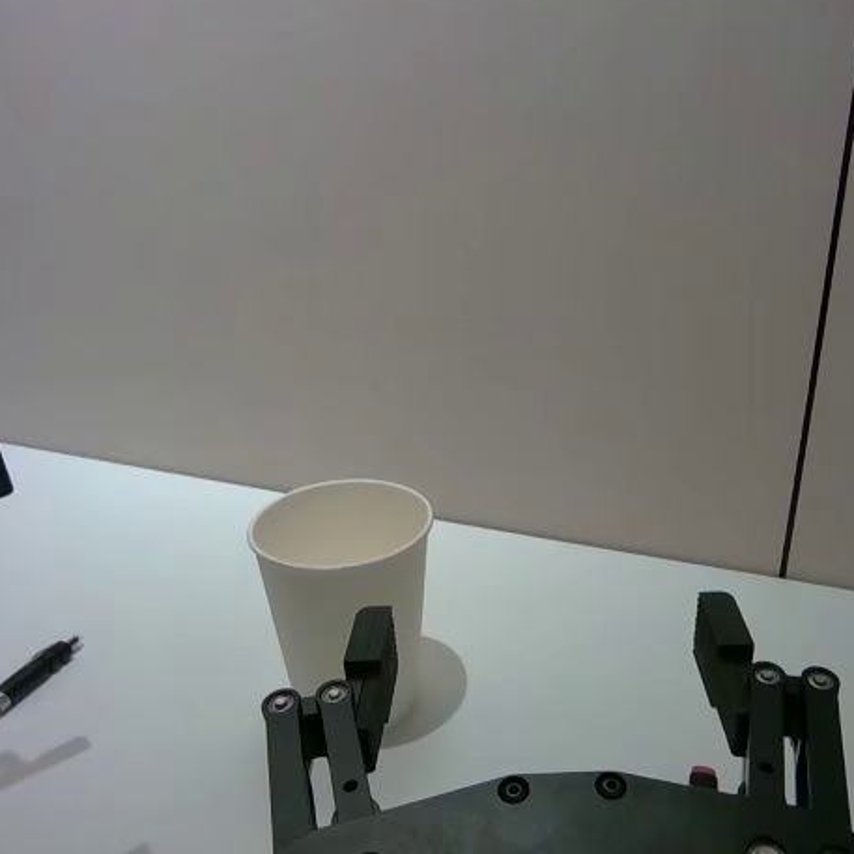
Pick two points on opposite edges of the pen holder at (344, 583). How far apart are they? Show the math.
Physical span ≈ 7.7 cm
Edges: (264, 587), (422, 603)
Span in pixels = √((422 - 264)² + (603 - 587)²) = 159 px
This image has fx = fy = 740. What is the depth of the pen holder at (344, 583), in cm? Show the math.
Depth = focal length · physical span / span in pixels = 740 · 7.7 / 159 = 35.8 cm
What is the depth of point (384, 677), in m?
0.150
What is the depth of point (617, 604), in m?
0.496
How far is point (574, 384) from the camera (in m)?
0.524
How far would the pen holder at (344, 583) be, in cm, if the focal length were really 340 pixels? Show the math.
Depth = focal length · physical span / span in pixels = 340 · 7.7 / 159 = 16.5 cm
